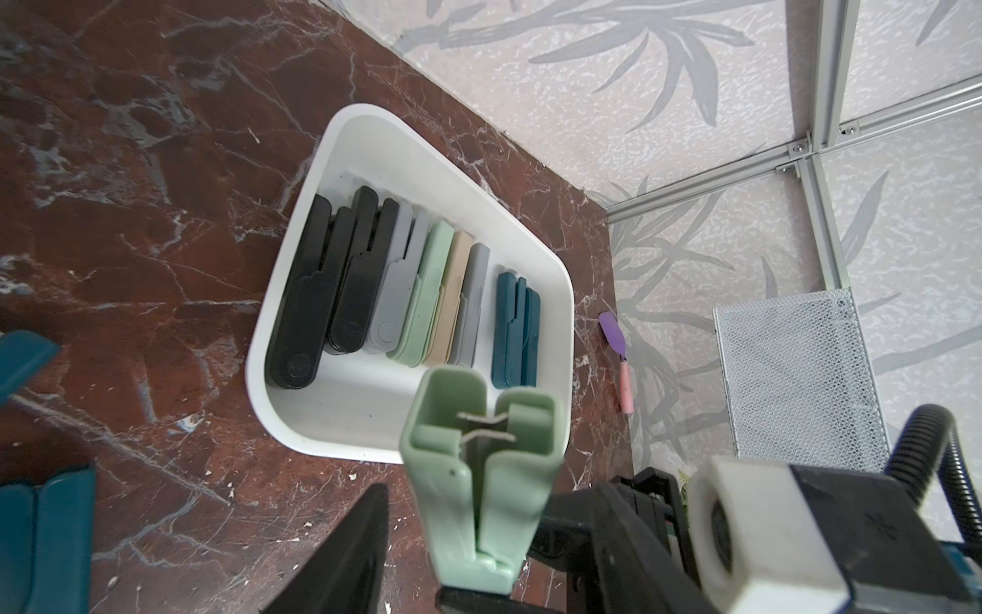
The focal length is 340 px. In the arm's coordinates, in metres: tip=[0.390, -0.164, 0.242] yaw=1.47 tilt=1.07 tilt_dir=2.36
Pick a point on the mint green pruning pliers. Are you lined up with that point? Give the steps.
Mint green pruning pliers: at (479, 479)
Going straight down, the gripper lands at: (489, 499)
Error right in the picture ≈ -0.009 m
Error up in the picture ≈ 0.006 m
Picture right, in the arm's axes = (cos(yaw), sin(yaw)) = (cos(1.47), sin(1.47)) = (0.101, 0.995)
Picture up, in the arm's axes = (-sin(yaw), cos(yaw)) = (-0.995, 0.101)
Move = error right × picture right + error up × picture up = -0.009 × (0.101, 0.995) + 0.006 × (-0.995, 0.101) = (-0.007, -0.008) m
New position = tip + move = (0.390, -0.164) + (-0.007, -0.008) = (0.383, -0.172) m
Length of the move = √((-0.007)² + (-0.008)²) = 0.011 m
Lined up (within 0.02 m)? 0.011 < 0.02, so yes
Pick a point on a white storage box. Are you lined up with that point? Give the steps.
White storage box: at (259, 343)
Going straight down, the gripper lands at: (489, 499)
Error right in the picture ≈ -0.022 m
Error up in the picture ≈ 0.056 m
Picture right, in the arm's axes = (cos(yaw), sin(yaw)) = (cos(1.47), sin(1.47)) = (0.101, 0.995)
Picture up, in the arm's axes = (-sin(yaw), cos(yaw)) = (-0.995, 0.101)
Move = error right × picture right + error up × picture up = -0.022 × (0.101, 0.995) + 0.056 × (-0.995, 0.101) = (-0.058, -0.016) m
New position = tip + move = (0.390, -0.164) + (-0.058, -0.016) = (0.332, -0.180) m
Length of the move = √((-0.058)² + (-0.016)²) = 0.060 m
Lined up (within 0.02 m)? 0.060 ≥ 0.02, so no
